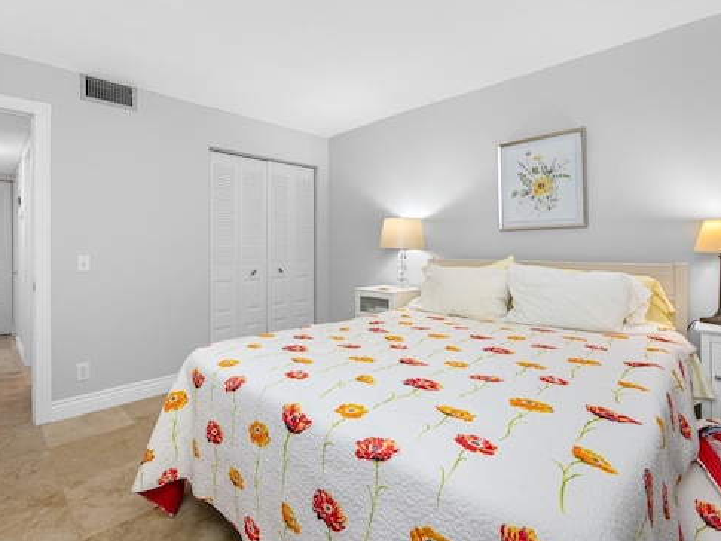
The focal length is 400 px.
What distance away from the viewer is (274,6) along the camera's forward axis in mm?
2049

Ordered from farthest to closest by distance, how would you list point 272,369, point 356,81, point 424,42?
point 356,81, point 424,42, point 272,369

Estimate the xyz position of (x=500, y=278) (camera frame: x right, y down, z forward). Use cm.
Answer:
(88, 5, 268)

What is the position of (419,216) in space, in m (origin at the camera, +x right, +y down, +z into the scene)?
(0.52, -0.49, 3.65)

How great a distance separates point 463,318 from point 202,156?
2.45 meters

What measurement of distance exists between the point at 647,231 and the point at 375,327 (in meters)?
1.77

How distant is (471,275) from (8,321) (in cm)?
596

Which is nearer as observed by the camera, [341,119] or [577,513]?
[577,513]

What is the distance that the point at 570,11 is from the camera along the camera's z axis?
88.8 inches

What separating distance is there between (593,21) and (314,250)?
2931mm

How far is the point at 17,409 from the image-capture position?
2.69 meters

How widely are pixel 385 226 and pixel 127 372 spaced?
7.76 ft

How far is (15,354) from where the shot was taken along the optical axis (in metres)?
4.18

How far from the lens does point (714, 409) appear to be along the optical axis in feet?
7.09

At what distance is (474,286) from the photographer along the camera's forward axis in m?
2.69

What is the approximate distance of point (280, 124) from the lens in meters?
3.88

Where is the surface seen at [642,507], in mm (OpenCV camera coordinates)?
(564, 478, 872)

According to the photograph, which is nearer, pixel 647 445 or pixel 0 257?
pixel 647 445

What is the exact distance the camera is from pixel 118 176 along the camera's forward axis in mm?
2785

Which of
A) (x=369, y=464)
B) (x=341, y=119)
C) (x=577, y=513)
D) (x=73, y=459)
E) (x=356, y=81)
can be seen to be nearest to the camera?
(x=577, y=513)

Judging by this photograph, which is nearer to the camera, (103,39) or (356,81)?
(103,39)

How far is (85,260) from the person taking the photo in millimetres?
2644

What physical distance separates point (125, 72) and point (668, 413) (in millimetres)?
3418
